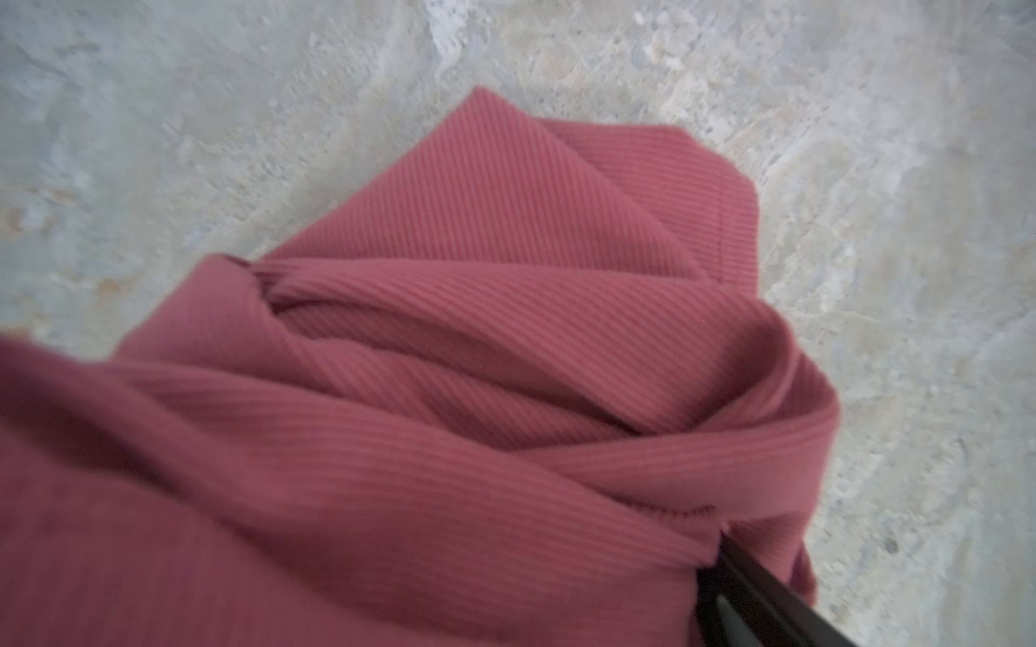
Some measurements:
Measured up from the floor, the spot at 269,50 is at 0.00 meters.
